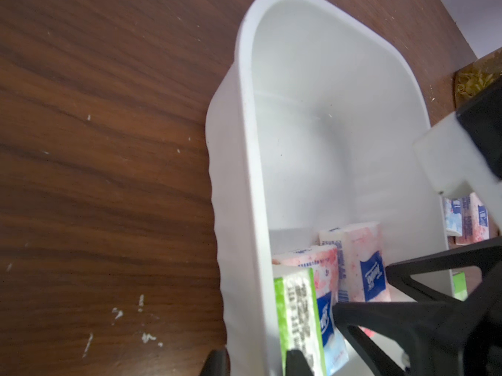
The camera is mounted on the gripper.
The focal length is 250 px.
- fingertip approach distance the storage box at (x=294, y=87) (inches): 5.4
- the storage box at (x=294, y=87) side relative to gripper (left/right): right
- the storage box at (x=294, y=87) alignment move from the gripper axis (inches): 0.9 right and 3.2 up
